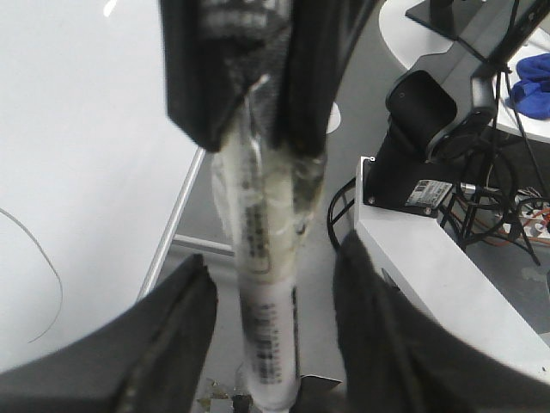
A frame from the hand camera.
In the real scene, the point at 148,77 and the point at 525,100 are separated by 0.734 m, point to point.
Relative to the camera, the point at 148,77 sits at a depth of 0.544 m.
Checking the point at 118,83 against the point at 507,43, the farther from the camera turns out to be the point at 118,83.
